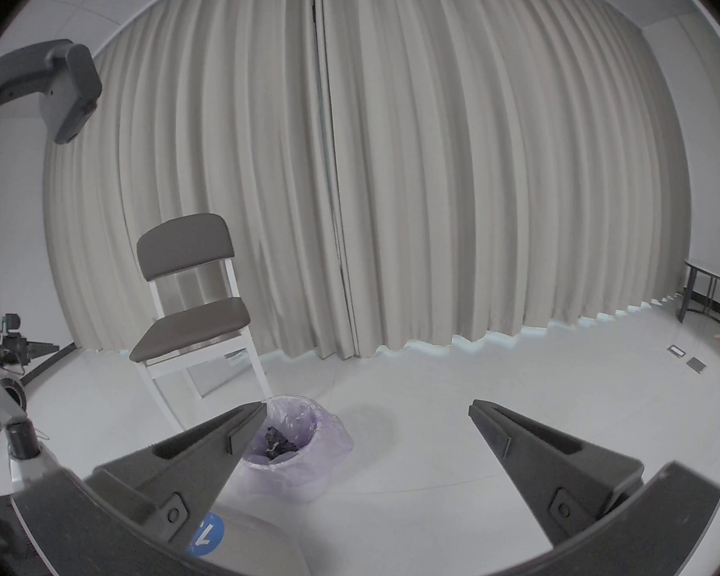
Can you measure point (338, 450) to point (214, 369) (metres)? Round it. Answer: ~1.04 meters
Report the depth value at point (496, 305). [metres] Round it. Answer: ~1.02 meters
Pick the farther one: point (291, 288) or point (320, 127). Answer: point (291, 288)
